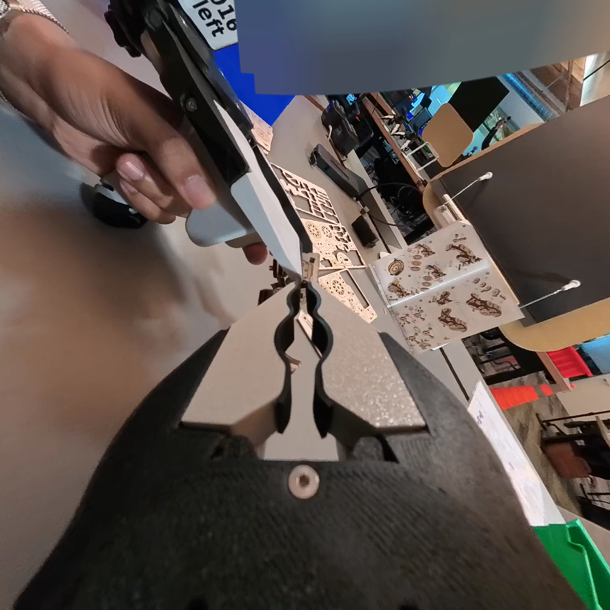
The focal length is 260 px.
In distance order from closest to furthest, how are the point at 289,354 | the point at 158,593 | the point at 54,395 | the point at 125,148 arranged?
the point at 158,593 → the point at 54,395 → the point at 125,148 → the point at 289,354

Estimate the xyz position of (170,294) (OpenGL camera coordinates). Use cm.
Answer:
(-10.4, 0.8, -19.8)

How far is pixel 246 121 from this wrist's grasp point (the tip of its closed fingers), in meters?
0.116

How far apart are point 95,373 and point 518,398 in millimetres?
3410

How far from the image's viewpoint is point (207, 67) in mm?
133

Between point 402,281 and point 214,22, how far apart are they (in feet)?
1.245

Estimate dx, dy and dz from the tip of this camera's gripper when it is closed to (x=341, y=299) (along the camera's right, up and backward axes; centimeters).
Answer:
(5.0, -0.6, -20.3)

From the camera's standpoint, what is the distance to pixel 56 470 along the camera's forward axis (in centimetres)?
12.0

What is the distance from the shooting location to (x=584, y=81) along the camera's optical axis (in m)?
3.813

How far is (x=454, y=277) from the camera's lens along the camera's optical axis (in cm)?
40.4

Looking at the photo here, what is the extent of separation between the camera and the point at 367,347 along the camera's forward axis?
88 millimetres

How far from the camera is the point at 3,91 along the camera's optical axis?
0.148 m

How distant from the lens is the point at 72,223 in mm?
176

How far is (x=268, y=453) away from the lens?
18.9 cm

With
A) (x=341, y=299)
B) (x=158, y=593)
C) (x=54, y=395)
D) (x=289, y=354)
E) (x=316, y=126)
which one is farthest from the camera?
(x=316, y=126)

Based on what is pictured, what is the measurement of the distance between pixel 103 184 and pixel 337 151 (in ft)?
2.235

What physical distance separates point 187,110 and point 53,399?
0.518 feet

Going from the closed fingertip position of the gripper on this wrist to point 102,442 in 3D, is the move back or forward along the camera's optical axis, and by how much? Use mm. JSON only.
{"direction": "back", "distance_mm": 18}

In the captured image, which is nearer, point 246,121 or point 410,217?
point 246,121

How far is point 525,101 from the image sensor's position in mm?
4509

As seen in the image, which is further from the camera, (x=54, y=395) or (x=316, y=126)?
(x=316, y=126)

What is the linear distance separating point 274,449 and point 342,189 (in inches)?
21.76

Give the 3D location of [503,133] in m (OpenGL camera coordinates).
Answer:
(2.478, 2.137, -3.191)

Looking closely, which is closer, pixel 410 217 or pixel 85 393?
pixel 85 393

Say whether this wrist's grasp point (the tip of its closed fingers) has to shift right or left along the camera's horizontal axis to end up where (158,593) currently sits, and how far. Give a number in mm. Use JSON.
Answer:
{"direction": "left", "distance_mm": 22}

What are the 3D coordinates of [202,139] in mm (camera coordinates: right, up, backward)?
(-50, 82, -126)

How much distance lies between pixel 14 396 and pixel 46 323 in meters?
0.039
